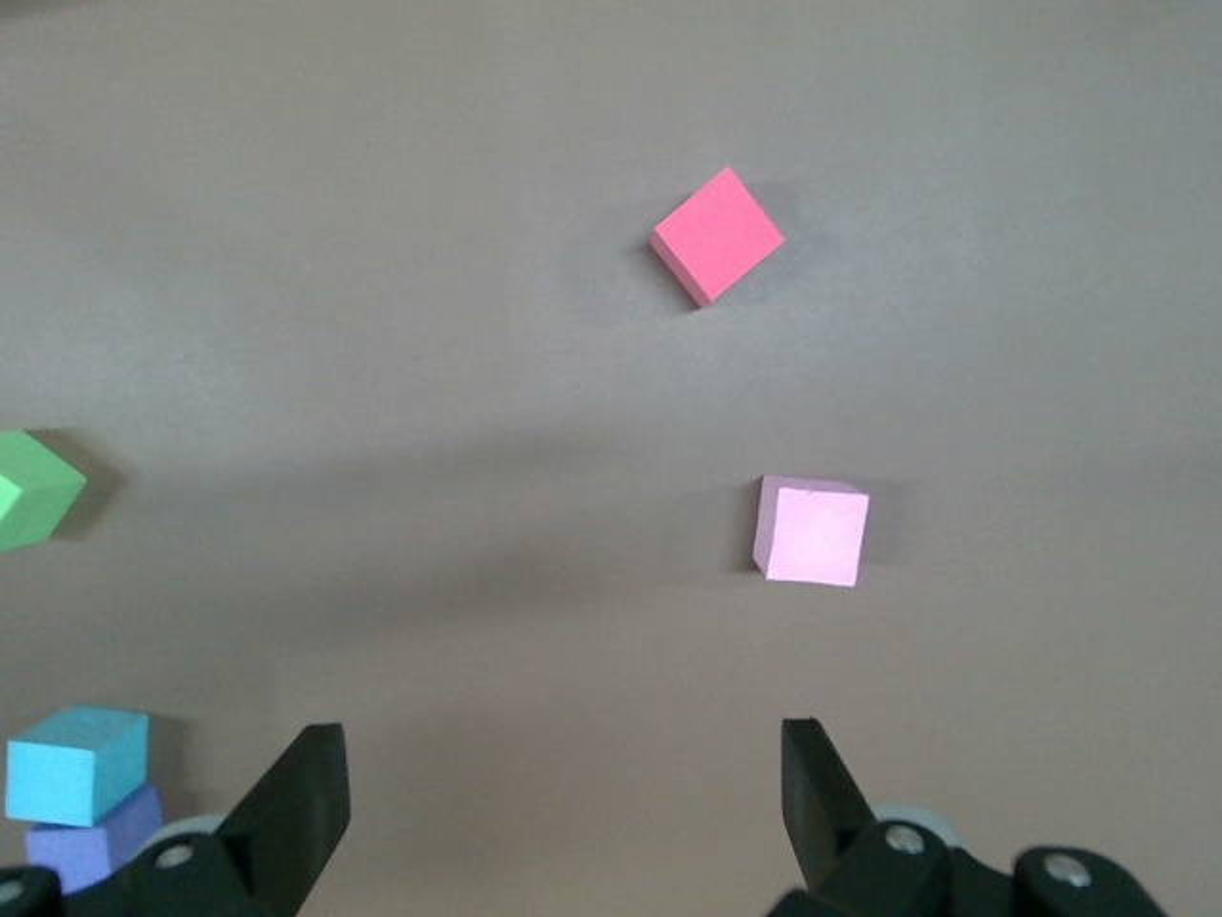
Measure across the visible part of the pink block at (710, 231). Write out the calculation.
Physical span ~ 5.8 cm
Opposite edges: (686, 201), (744, 274)
Span in pixels = sqrt((744 - 686)**2 + (274 - 201)**2) = 93 px
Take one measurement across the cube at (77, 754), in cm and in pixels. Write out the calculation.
Physical span ~ 8.7 cm
Opposite edges: (74, 826), (79, 708)
Span in pixels = sqrt((79 - 74)**2 + (826 - 708)**2) = 118 px
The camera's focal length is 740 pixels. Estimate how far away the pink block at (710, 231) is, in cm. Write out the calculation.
Distance from the camera = focal length * physical span / span in pixels = 740 * 5.8 / 93 = 46.2 cm
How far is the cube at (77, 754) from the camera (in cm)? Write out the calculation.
Distance from the camera = focal length * physical span / span in pixels = 740 * 8.7 / 118 = 54.6 cm
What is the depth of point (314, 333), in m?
0.537
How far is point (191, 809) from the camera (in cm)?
59.1
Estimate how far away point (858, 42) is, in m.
0.503
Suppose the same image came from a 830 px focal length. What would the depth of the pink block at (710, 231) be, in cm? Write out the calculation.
Distance from the camera = focal length * physical span / span in pixels = 830 * 5.8 / 93 = 51.8 cm
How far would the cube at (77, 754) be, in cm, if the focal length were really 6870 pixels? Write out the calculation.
Distance from the camera = focal length * physical span / span in pixels = 6870 * 8.7 / 118 = 506.5 cm
